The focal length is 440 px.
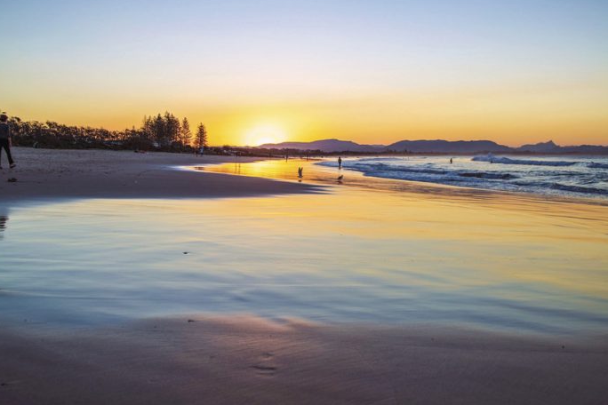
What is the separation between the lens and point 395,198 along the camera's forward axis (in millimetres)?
13764

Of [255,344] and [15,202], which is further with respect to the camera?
[15,202]

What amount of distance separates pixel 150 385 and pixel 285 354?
74 centimetres

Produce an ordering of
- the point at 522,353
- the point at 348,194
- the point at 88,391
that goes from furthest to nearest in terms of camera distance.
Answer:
the point at 348,194
the point at 522,353
the point at 88,391

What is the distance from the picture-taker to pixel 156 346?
265 centimetres

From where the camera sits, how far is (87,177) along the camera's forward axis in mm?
16318

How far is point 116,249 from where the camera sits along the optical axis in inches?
209

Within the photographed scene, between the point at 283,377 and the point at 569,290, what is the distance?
3093 mm

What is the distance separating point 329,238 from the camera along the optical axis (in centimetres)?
648

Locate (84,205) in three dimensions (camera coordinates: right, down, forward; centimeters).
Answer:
(-439, 5, 917)

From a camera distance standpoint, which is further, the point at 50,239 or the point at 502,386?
the point at 50,239

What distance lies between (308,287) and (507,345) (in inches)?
69.7

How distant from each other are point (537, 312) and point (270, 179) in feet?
58.4

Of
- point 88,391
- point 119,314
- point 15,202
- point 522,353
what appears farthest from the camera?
point 15,202

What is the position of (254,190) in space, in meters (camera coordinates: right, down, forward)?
(-1.61, -0.41, 14.82)

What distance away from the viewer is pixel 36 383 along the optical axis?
7.26 feet

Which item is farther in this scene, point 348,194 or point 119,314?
point 348,194

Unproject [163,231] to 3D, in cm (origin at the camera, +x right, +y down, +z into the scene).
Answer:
(-204, 41, 661)

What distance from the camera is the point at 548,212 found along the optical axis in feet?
36.2

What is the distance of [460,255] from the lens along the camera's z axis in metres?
5.51

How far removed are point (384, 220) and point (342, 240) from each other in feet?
7.89

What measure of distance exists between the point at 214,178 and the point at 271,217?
11.6 m

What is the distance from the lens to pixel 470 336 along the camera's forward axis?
2.89 meters
